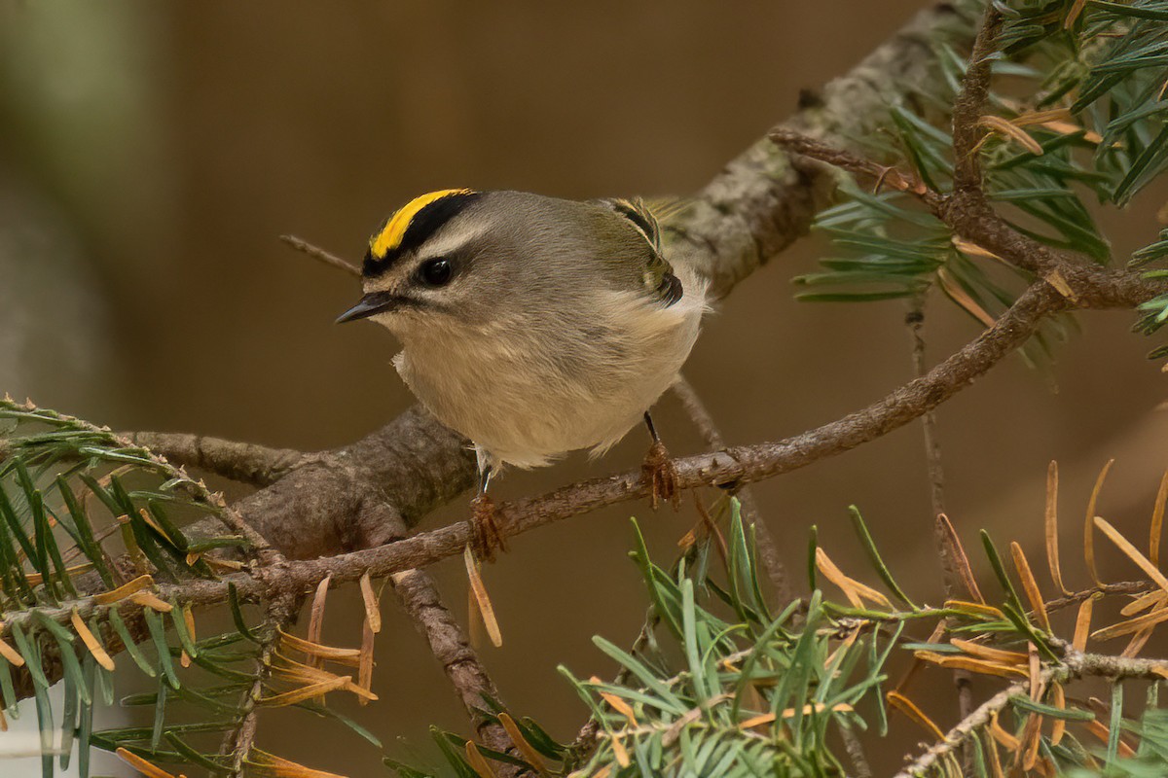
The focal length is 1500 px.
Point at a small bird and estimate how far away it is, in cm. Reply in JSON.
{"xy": [532, 322], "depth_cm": 23.5}
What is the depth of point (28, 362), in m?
0.292
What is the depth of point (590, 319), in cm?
23.5
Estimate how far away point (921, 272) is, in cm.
22.7
